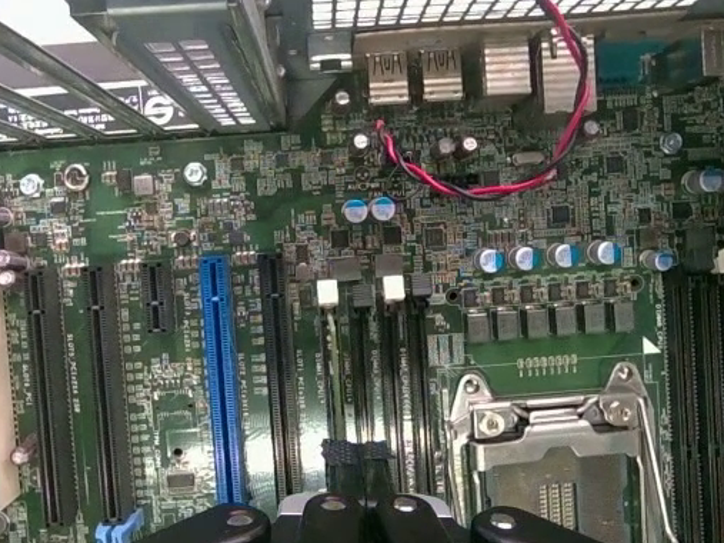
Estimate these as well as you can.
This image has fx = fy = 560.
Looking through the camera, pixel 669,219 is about 20.9 centimeters away.
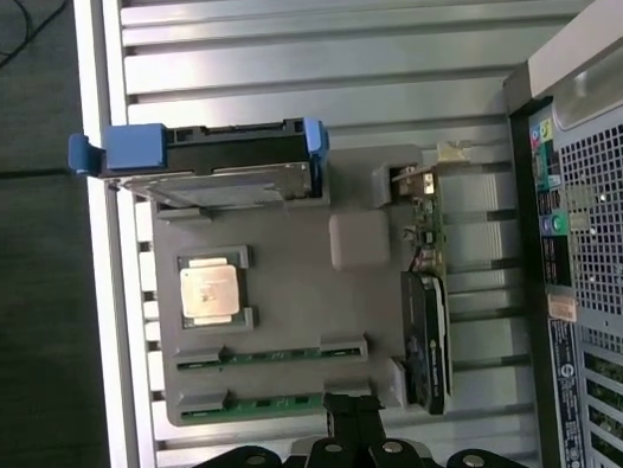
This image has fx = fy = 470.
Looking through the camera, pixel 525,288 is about 36.5 centimeters away.
